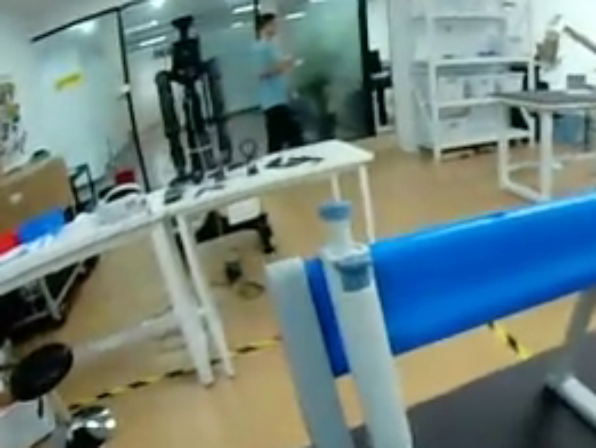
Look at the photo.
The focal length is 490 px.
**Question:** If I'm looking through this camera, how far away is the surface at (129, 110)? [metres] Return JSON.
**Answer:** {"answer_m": 5.52}

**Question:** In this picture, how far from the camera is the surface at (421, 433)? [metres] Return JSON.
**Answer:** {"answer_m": 0.46}

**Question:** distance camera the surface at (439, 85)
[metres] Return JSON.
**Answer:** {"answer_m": 4.41}

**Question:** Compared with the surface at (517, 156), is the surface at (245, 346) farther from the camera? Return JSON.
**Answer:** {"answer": false}

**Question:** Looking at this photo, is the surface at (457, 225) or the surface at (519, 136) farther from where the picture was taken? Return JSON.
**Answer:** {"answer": "surface at (519, 136)"}

